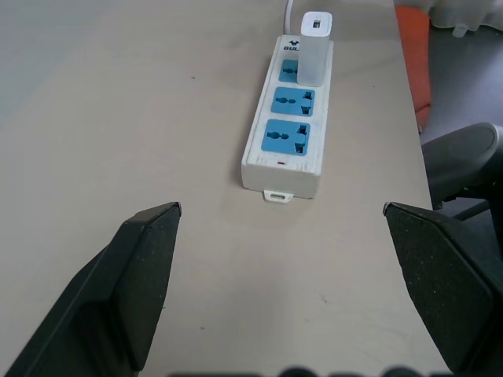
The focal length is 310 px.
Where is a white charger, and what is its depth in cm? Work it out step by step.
Location: (317, 23)
Opposite edges: (301, 47), (328, 50)
Apparent span = sqrt((328 - 301)**2 + (50 - 47)**2) = 27 px
True span ~ 2.0 cm
Distance = focal length * true span / apparent span = 310 * 2.0 / 27 = 23.0 cm
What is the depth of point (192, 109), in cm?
29.3
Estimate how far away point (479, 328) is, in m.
0.061
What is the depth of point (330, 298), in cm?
19.4
